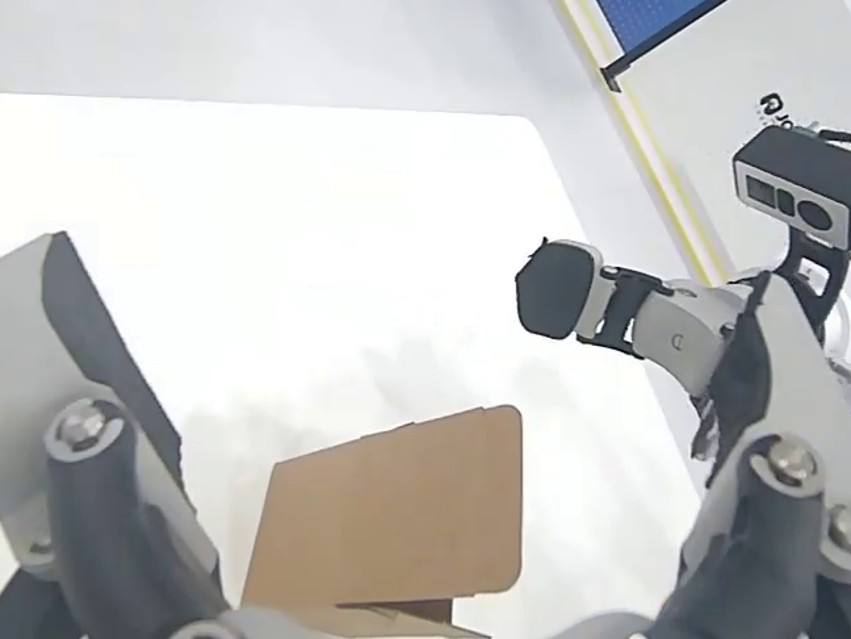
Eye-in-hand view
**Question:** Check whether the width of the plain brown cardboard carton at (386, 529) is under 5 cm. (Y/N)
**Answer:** N.

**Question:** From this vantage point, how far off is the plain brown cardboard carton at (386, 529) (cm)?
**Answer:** 28.6 cm.

